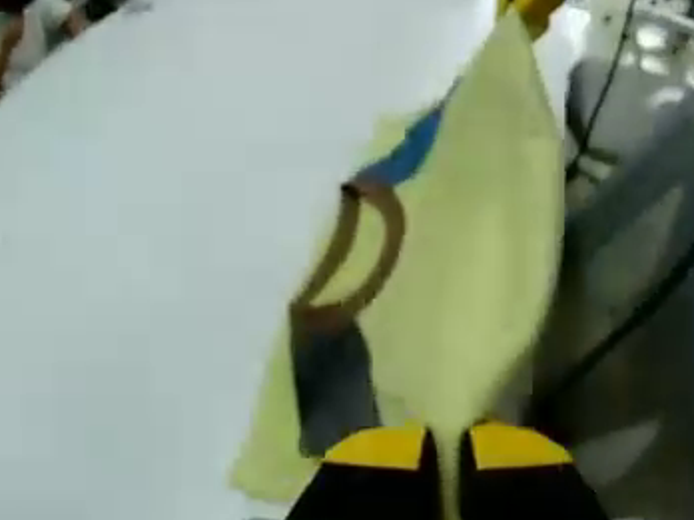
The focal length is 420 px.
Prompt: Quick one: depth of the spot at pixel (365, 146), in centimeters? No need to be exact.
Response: I'd estimate 34 cm.

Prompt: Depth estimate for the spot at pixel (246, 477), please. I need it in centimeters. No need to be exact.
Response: That's 22 cm.

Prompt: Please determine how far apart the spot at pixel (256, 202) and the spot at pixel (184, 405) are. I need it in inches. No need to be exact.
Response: That's roughly 7 in.

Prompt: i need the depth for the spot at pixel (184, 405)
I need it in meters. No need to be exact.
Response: About 0.27 m.

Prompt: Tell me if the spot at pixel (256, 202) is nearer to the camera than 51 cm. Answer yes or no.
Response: yes

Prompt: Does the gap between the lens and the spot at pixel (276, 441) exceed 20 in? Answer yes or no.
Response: no

